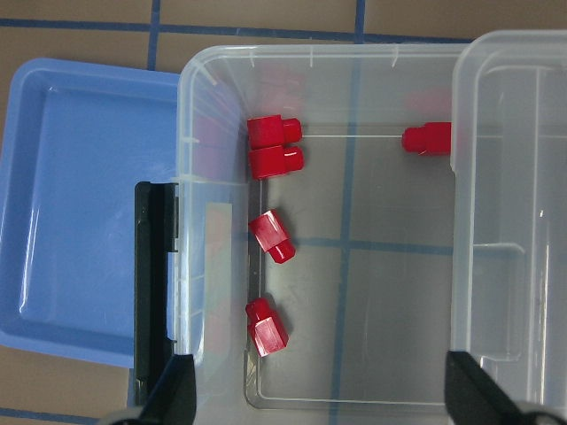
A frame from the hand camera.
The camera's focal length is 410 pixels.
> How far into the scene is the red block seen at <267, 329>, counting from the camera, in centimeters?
43.9 cm.
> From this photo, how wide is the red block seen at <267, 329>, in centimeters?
3.6 cm.
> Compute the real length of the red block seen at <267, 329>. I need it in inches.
2.3 in.
